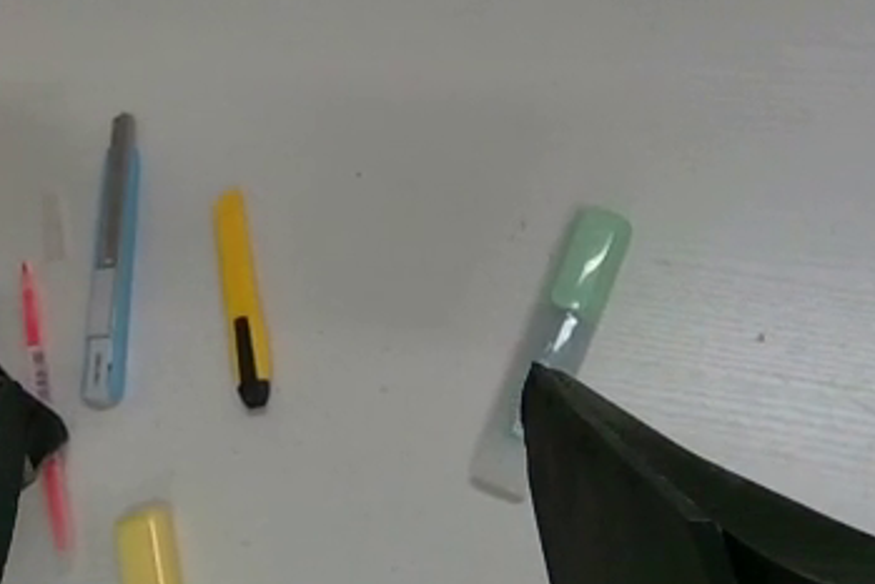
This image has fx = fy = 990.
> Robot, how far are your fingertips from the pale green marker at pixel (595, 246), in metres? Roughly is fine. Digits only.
0.28
